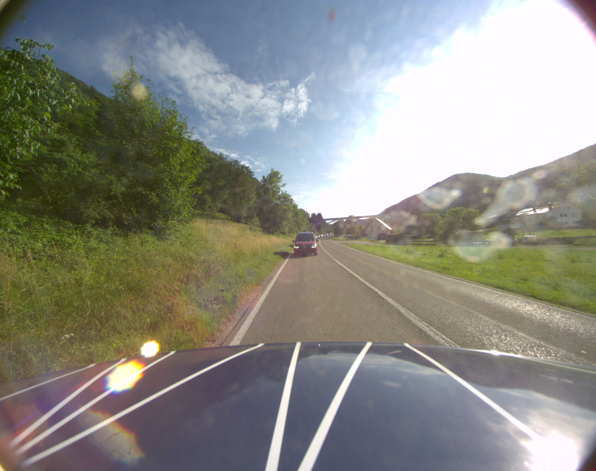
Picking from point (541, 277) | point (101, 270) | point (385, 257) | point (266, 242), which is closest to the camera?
point (101, 270)

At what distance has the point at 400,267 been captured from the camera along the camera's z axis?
9.88 metres

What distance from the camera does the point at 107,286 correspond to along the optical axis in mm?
4579

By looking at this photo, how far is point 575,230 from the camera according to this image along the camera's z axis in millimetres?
57398

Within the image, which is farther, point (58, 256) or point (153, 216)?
point (153, 216)

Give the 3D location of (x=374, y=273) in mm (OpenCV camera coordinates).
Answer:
(3062, 1439, 8491)

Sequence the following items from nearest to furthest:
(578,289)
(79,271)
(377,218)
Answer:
(79,271), (578,289), (377,218)

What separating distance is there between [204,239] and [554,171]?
1792 centimetres

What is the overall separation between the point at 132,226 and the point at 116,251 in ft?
9.49

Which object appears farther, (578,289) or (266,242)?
(266,242)

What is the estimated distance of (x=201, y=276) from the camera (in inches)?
252

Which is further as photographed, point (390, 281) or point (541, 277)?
point (541, 277)

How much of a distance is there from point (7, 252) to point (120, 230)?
14.3 ft

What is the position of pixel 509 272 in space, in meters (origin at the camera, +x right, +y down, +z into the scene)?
(9.05, 1.49, 9.00)

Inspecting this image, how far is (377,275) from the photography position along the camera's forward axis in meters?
8.14

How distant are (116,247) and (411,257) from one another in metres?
16.5

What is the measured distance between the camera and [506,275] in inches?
326

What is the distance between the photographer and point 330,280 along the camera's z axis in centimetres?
754

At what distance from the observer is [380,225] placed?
7947 cm

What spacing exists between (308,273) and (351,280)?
7.38ft

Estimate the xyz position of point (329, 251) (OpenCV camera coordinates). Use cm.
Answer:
(281, 126, 1963)

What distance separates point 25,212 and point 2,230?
2.27m

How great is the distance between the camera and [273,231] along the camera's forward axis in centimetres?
4204
